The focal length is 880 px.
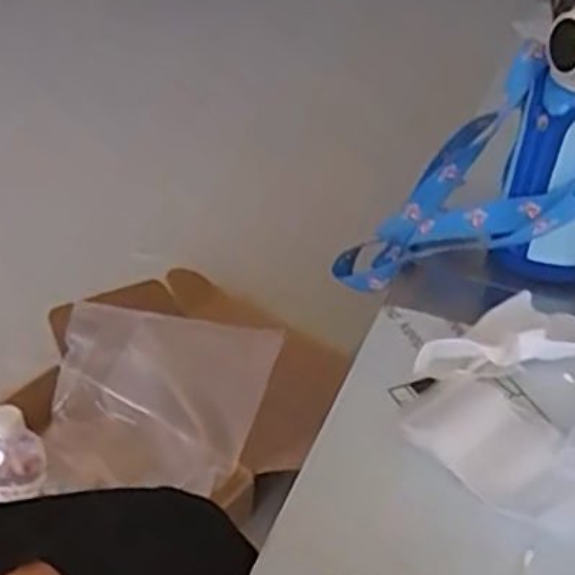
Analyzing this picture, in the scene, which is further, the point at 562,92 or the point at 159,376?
the point at 159,376

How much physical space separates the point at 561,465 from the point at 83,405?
2.452 feet

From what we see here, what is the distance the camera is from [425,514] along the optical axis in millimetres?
510

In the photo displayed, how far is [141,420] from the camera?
110.0 centimetres

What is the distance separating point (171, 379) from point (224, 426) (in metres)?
0.10

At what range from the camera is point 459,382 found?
0.59 meters

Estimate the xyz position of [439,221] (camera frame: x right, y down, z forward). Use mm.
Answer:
(129, -55, 745)

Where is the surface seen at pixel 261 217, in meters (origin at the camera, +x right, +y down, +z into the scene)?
(-0.043, -0.124, 1.645)

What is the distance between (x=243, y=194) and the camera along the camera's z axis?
1.68m

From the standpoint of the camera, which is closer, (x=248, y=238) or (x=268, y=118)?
(x=248, y=238)

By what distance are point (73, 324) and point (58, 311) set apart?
3.0 centimetres

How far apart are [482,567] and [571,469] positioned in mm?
98

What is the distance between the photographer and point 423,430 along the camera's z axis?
0.54 meters

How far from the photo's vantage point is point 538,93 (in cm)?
67.8

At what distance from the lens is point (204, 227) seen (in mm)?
1669

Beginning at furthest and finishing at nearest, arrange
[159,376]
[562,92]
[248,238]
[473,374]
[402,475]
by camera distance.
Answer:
1. [248,238]
2. [159,376]
3. [562,92]
4. [473,374]
5. [402,475]

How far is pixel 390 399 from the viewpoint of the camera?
59.5cm

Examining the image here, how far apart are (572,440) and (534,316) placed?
118mm

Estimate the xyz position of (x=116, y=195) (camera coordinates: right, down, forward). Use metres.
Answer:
(-0.324, -0.170, 1.782)

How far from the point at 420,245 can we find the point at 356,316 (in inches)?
28.16

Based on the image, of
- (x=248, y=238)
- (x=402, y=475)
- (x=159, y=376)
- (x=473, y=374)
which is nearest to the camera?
(x=402, y=475)

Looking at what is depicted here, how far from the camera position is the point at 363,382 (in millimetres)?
627
